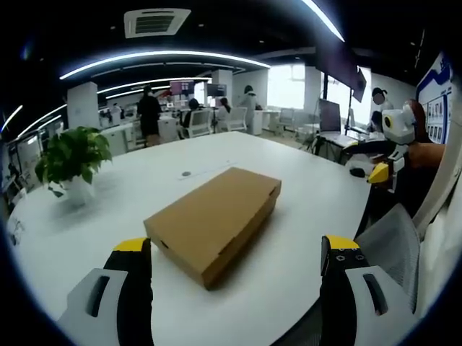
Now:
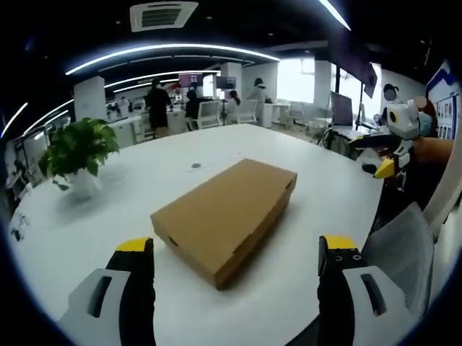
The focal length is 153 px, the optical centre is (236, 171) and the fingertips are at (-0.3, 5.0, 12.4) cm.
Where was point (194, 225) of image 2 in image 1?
[183, 229]
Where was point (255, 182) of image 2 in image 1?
[240, 190]
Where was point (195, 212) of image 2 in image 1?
[184, 218]
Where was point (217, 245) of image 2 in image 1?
[204, 247]
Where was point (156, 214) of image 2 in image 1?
[149, 220]
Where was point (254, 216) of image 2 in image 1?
[238, 221]
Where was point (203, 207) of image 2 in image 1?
[191, 213]
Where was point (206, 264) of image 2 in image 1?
[194, 265]
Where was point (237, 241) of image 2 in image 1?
[222, 244]
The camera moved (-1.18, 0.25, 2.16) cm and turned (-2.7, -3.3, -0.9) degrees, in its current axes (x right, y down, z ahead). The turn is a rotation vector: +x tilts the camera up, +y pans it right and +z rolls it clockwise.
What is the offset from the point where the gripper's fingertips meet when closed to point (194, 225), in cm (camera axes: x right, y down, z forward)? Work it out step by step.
In image 1: (183, 229)
Lens distortion: small
Without the rotation = (183, 229) rotated by (2.7, 3.3, 0.9) degrees = (193, 219)
Parallax in y = 219 − 225 = -6 px, too small to triangulate
Estimated depth ≈ 21.7 cm
Right of the camera ≈ -6.4 cm
Down from the camera ≈ 8.2 cm
Offset = (right, down, depth) − fingertips = (-6.4, 8.2, 21.7) − (-0.3, 5.0, 12.4) = (-6.1, 3.2, 9.3) cm
Would closing now pinch that exact spot? no
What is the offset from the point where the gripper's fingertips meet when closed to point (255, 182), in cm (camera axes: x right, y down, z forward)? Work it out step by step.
In image 1: (240, 190)
Lens distortion: small
Without the rotation = (240, 190) rotated by (2.7, 3.3, 0.9) degrees = (249, 183)
Parallax in x = 249 − 255 = -6 px, too small to triangulate
Estimated depth ≈ 32.4 cm
Right of the camera = (x − centre x) × depth ÷ focal length = (255 − 236) × 32.4 ÷ 153 = 4.0 cm
Down from the camera = (y − centre y) × depth ÷ focal length = (182 − 171) × 32.4 ÷ 153 = 2.3 cm
Offset = (right, down, depth) − fingertips = (4.0, 2.3, 32.4) − (-0.3, 5.0, 12.4) = (4.3, -2.7, 20.0) cm
Would closing now pinch that exact spot? no
